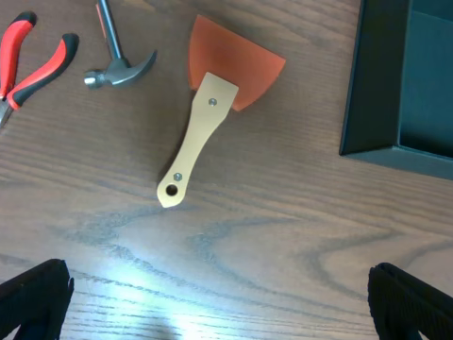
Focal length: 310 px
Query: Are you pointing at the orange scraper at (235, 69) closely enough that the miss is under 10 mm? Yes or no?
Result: No
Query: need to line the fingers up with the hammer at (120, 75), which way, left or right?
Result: Left
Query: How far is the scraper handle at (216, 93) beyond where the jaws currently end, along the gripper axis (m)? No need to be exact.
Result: 0.21 m
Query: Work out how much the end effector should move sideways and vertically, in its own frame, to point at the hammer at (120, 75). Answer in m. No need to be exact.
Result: Left 0.09 m / up 0.03 m
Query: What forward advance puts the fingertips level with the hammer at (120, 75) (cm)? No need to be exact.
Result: 21 cm
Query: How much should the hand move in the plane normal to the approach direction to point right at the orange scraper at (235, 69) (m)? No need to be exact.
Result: Right 0.01 m / up 0.03 m
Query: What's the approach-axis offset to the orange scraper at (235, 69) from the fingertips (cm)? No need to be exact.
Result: 24 cm
